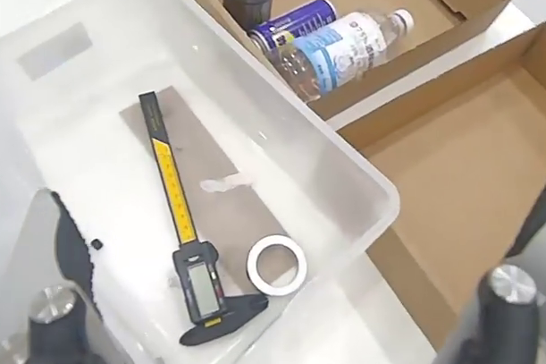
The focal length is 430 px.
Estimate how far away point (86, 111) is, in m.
0.402
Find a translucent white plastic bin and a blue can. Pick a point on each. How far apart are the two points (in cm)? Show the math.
Translucent white plastic bin: at (121, 42), depth ~ 40.5 cm
Blue can: at (312, 16), depth ~ 43.8 cm
Offset in the image plane ~ 18.7 cm
Depth offset = 43.8 - 40.5 = 3.3 cm
Straight-line distance = sqrt(offset in the image plane**2 + depth offset**2) = sqrt(18.7**2 + 3.3**2) = 19.0 cm
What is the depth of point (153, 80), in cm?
42.9
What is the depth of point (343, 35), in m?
0.406
